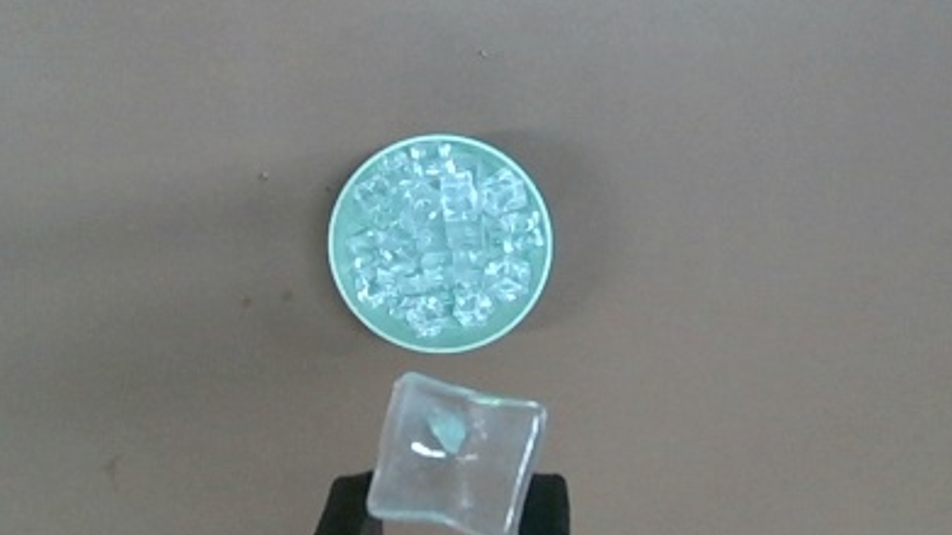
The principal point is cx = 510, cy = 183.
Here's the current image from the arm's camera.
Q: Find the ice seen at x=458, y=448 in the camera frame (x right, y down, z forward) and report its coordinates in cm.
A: (-0.9, 4.7, 16.6)
